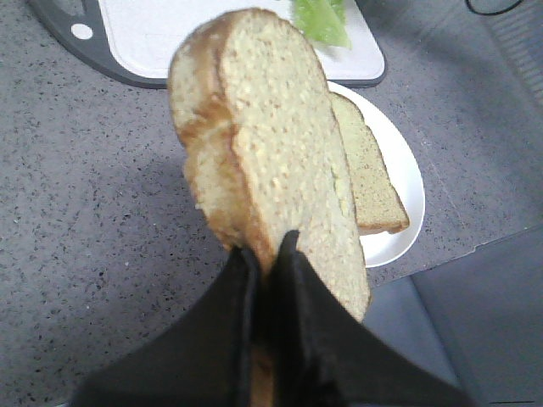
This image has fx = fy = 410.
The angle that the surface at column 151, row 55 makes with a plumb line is 89°.
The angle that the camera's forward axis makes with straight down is 35°.
